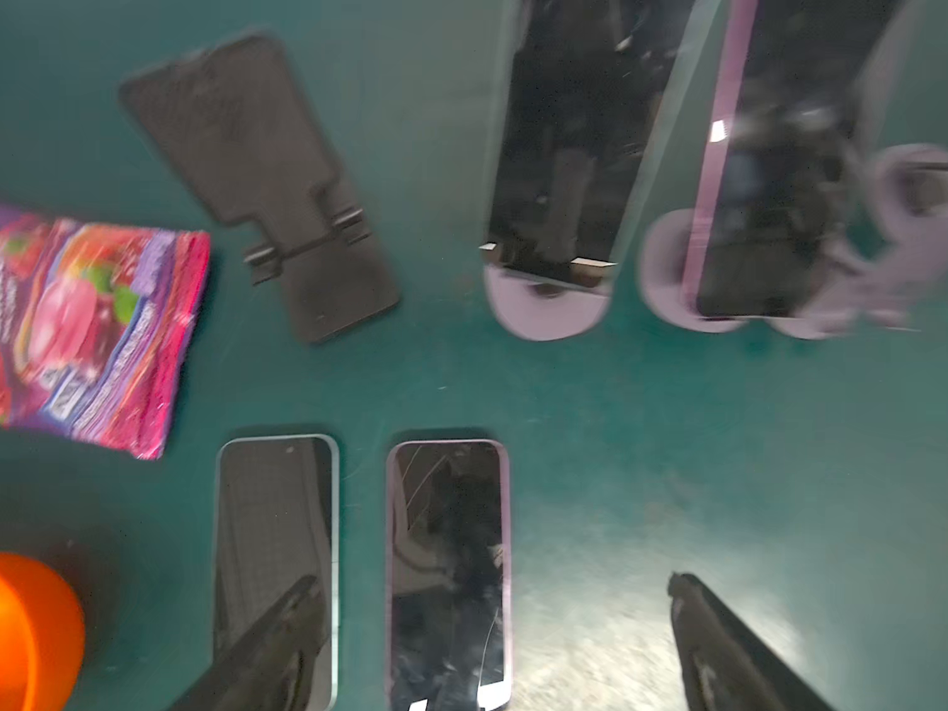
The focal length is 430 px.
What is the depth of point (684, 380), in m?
0.286
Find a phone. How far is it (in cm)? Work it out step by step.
Location: (446, 478)
Edges: (387, 581), (510, 579)
Apparent size = √((510 - 387)² + (581 - 579)²) = 123 px
Actual size ≈ 7.4 cm
Distance = focal length × actual size / apparent size = 430 × 7.4 / 123 = 25.9 cm
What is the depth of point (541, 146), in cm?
19.1
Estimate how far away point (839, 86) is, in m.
0.190
